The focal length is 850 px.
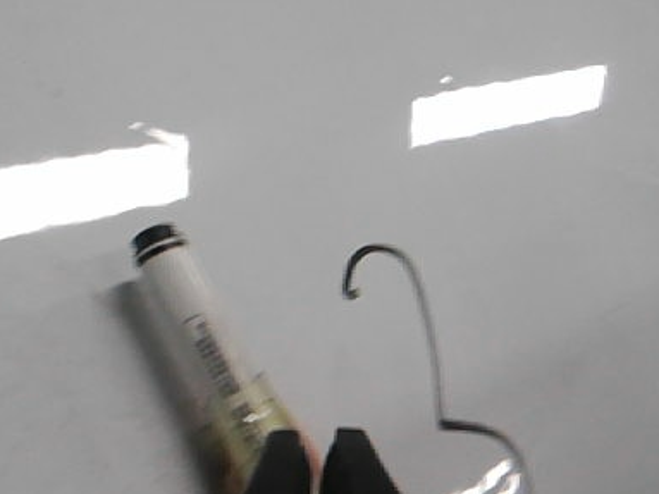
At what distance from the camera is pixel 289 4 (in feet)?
1.070

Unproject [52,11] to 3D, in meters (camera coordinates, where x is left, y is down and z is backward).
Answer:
(0.088, -0.075, -0.271)

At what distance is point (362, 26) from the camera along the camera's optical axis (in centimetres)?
34.1

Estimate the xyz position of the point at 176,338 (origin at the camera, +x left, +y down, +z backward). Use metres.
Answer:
(0.041, 0.025, -0.227)

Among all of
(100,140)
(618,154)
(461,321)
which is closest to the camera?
(100,140)

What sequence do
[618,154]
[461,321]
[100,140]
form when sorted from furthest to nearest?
[618,154] → [461,321] → [100,140]

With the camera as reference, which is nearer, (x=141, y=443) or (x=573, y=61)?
(x=141, y=443)

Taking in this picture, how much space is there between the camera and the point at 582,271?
1.129 ft

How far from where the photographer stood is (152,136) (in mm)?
269

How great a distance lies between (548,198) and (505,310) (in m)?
0.065

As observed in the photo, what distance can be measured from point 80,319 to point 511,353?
153mm

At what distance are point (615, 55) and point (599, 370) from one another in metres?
0.187

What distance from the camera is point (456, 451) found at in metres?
0.273

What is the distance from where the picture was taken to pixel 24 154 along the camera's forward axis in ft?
0.801

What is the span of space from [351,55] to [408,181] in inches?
2.20

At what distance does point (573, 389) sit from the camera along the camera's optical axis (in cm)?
31.2

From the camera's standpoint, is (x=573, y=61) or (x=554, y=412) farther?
(x=573, y=61)

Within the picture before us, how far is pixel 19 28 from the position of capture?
262 millimetres

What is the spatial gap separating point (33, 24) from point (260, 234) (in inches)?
3.78

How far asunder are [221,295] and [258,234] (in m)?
0.027

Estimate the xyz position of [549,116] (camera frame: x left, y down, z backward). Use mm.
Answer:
(-98, -58, -380)

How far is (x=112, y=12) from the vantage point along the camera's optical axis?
11.12 inches
